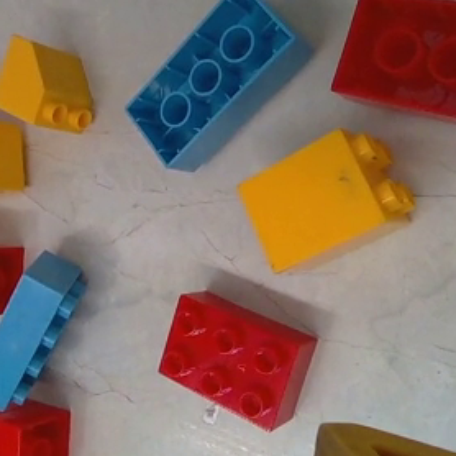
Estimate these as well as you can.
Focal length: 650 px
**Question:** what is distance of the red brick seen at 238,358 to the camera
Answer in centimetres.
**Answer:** About 22.3 centimetres.

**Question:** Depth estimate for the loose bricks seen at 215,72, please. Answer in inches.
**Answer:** About 9.3 inches from the camera.

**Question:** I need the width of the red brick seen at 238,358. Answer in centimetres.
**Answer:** About 3.4 centimetres.

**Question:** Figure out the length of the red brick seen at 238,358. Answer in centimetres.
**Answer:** Estimated 5.0 centimetres.

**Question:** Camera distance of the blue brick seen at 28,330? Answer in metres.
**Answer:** Roughly 0.265 metres from the viewpoint.

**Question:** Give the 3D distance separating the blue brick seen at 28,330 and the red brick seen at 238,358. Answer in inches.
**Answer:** They're about 3.5 inches apart.

